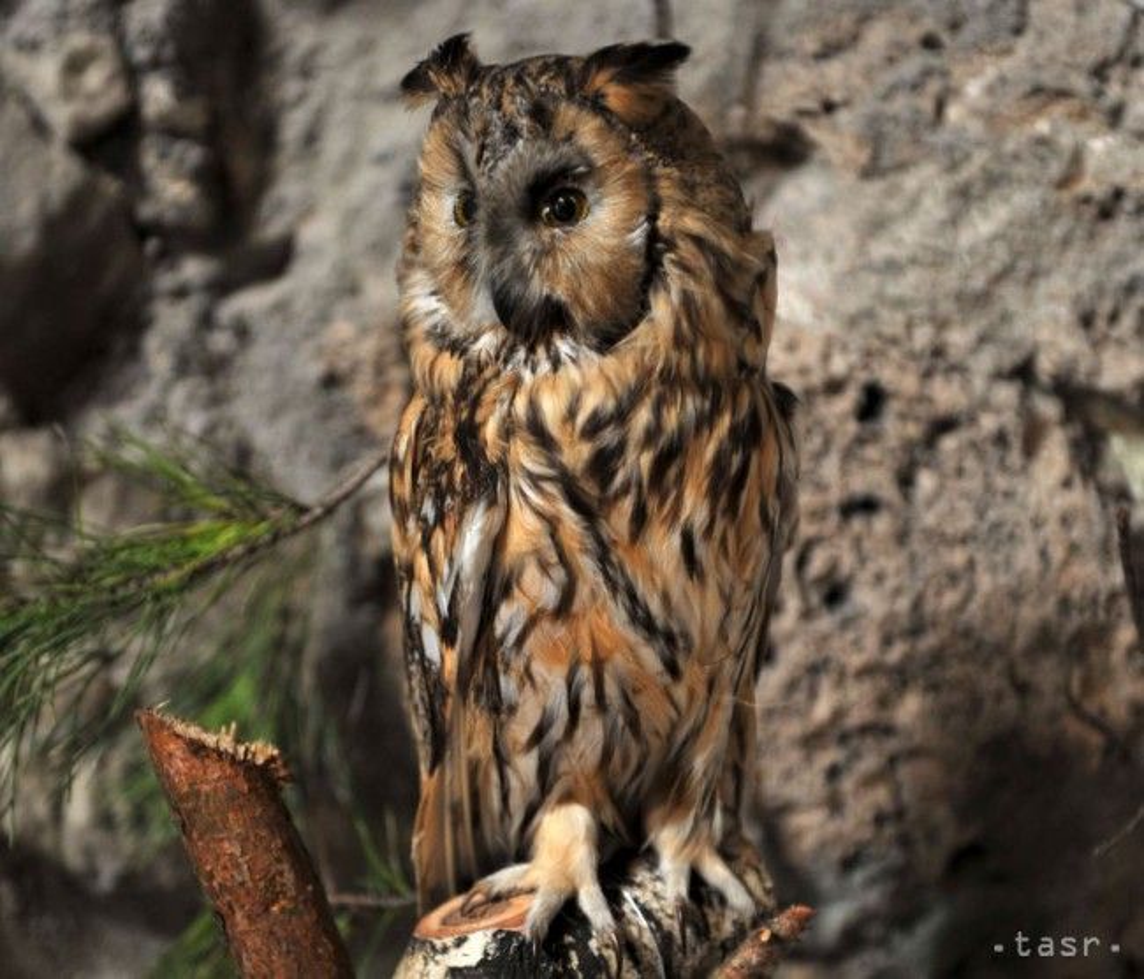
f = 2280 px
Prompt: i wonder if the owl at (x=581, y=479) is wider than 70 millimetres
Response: yep

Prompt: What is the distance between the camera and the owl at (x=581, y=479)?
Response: Around 32.6 inches.

